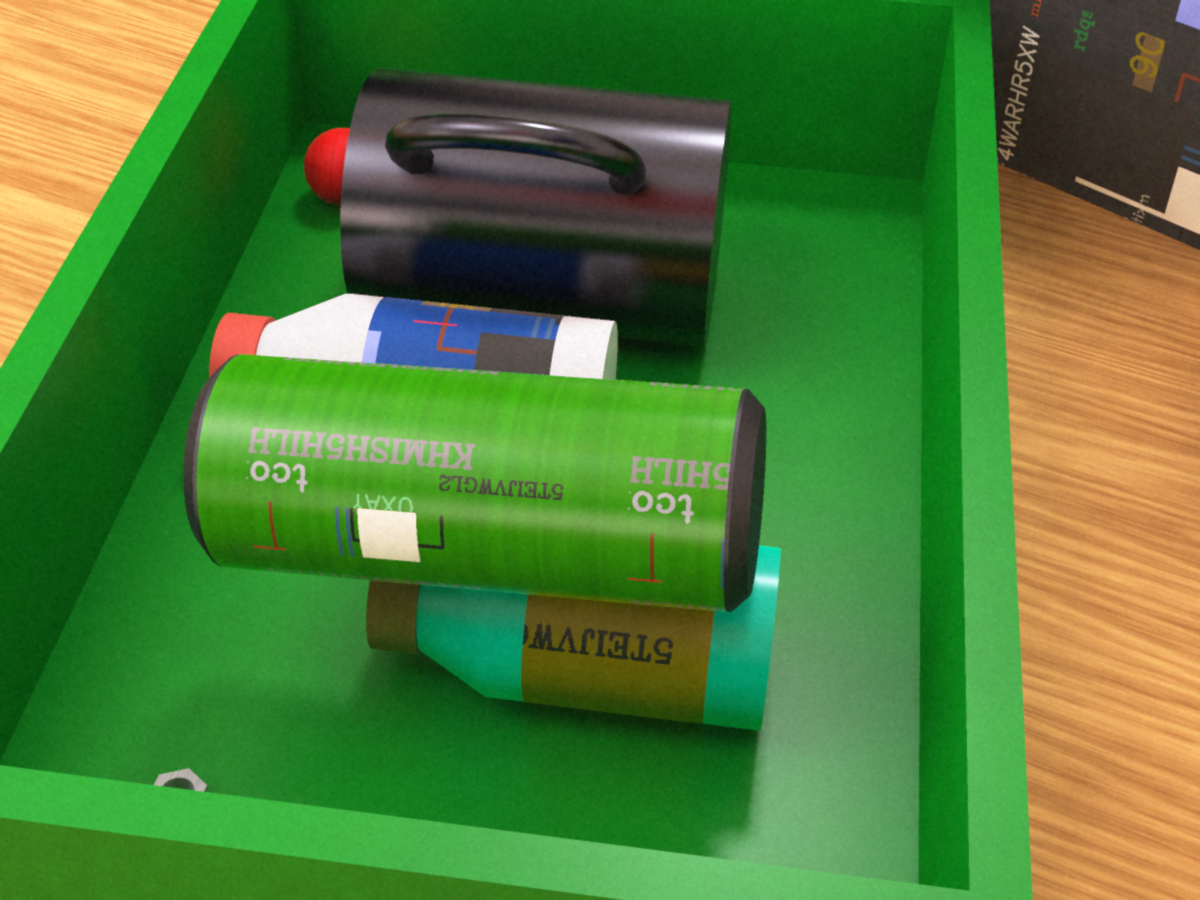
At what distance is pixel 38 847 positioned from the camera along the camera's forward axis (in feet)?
1.184

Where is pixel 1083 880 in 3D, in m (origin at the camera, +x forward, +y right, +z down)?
(0.437, 0.120, 0.107)

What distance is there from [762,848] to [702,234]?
186 mm

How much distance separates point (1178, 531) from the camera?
0.527 m

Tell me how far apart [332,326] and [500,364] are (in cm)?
5.1

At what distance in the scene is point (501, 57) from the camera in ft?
2.110

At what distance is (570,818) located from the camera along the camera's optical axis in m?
0.444

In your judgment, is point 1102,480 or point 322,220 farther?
point 322,220

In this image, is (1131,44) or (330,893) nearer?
(330,893)

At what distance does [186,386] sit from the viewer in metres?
0.561

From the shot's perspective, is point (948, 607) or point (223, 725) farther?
point (223, 725)

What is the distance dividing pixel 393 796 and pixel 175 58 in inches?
14.99

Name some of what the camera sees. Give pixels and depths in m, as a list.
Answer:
- can (479, 480): 0.400 m

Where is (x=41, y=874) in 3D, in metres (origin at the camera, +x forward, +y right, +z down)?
(0.368, -0.117, 0.089)

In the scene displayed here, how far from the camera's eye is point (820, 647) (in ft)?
1.598

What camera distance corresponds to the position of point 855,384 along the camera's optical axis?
1.866ft

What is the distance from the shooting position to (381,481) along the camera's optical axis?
403mm

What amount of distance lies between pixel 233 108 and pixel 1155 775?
14.00 inches
